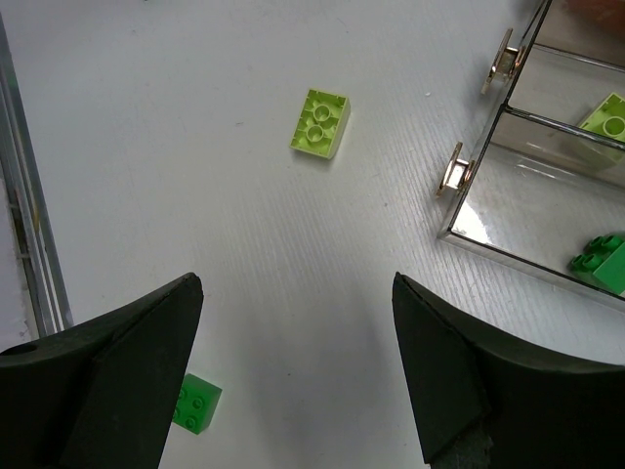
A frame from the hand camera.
To stack the lime-green brick at pixel column 322, row 122 on top of the small green brick at pixel column 198, row 398, which way across the picture must the lime-green brick at pixel column 322, row 122 be moved, right or left?
(1) left
(2) right
Answer: (1) left
If the photo were read like a map with north at the top, which of the small green brick at pixel column 198, row 398 or the lime-green brick at pixel column 322, row 122 would be further south?
(1) the small green brick
(2) the lime-green brick
Answer: (1) the small green brick
Is the small green brick at pixel column 198, row 398 more or less of a hazard to an arm working on the left side of the view than to one on the right?
(1) less
(2) more
Answer: (2) more
